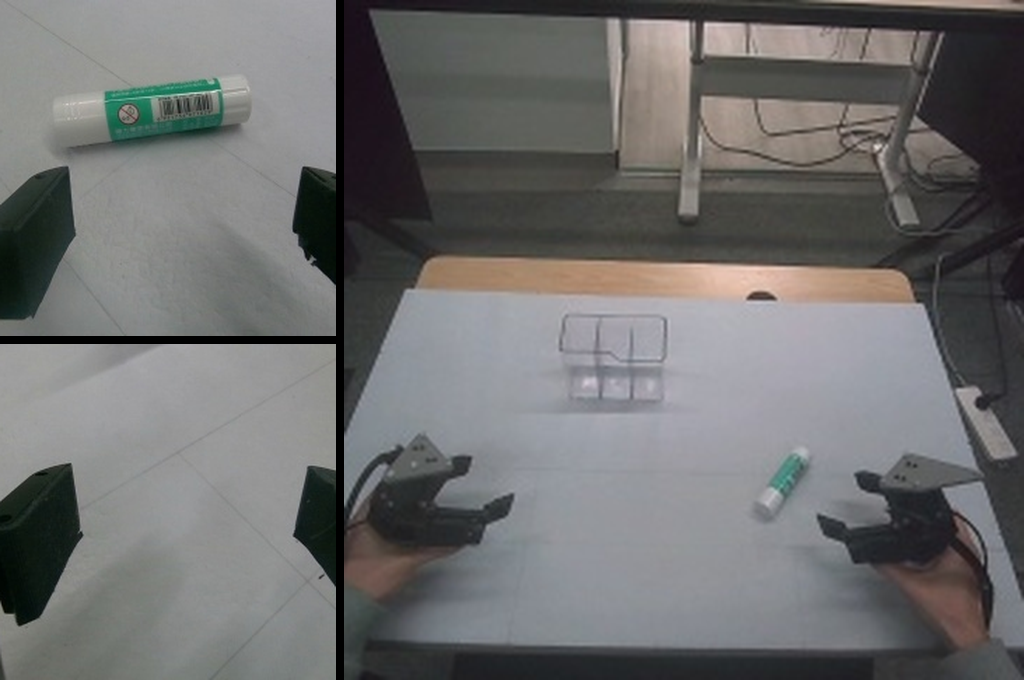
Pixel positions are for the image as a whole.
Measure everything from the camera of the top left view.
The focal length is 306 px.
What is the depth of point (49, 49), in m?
0.22
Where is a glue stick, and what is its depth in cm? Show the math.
Pixel: (153, 109)
Edge pixels: (52, 123), (249, 99)
Span in pixels = √((249 - 52)² + (123 - 99)²) = 198 px
Actual span ≈ 9.6 cm
Depth = focal length · actual span / span in pixels = 306 · 9.6 / 198 = 14.8 cm
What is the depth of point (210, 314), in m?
0.11
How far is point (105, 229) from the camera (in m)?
0.14
